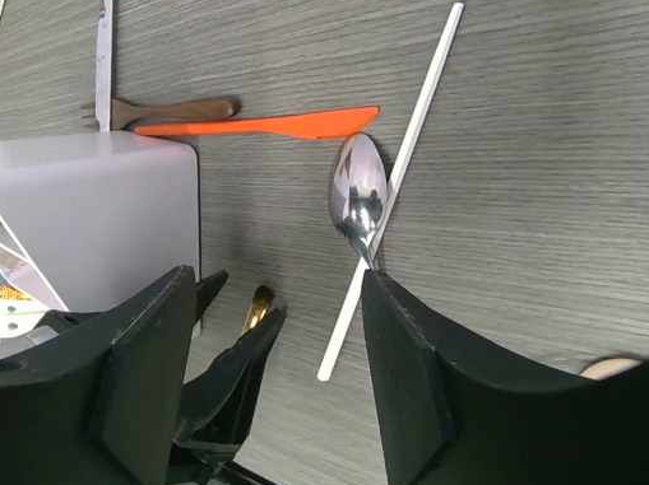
Lateral offset, tool tip to the orange knife at (327, 124) (cm)? Number only. Positive means right. Answer: 2.4
Give the along-axis distance from the fingertip plane to the brown-handled fork. (in cm) Number only. Answer: 15.7
How far is the white stick from my fingertips (cm)? Number only. Answer: 12.3
find the forward offset of the orange knife at (327, 124) from the fingertips along the approach axis
(in cm) Number only. Answer: 11.7
Please estimate how far the silver knife at (106, 12) lies ahead of the gripper tips along its pointing axis. (in cm) Number only. Answer: 24.6
sideways move needed to align with the silver knife at (106, 12) (cm)? Number only. Count right as positive. Answer: -12.2
How much more forward travel do the fingers need to be level with the silver spoon (cm)? Number only. Answer: 8.6
